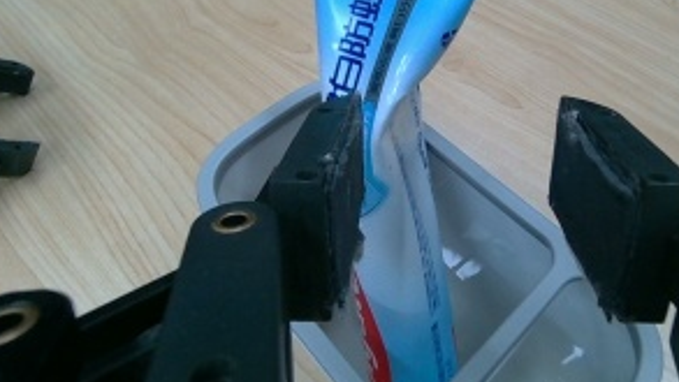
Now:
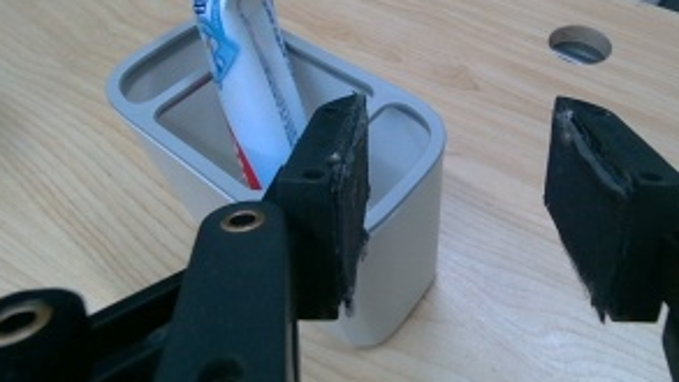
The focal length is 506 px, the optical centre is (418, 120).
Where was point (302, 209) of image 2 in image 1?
on the gripper
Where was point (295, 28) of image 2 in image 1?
hidden
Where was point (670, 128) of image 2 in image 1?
out of view
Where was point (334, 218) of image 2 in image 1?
on the gripper
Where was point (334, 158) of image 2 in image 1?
on the gripper
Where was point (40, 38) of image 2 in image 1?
[117, 23]
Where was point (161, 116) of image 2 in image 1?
hidden
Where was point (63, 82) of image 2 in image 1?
[138, 83]
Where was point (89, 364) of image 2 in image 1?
on the gripper
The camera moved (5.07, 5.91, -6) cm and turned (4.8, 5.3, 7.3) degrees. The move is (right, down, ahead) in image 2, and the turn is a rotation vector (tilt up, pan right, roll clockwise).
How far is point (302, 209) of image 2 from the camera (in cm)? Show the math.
In image 1: it moves with the camera, so can't triangulate
Estimated depth ≈ 7.4 cm
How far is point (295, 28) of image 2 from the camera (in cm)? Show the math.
In image 1: hidden, so can't triangulate
Estimated depth ≈ 42.5 cm
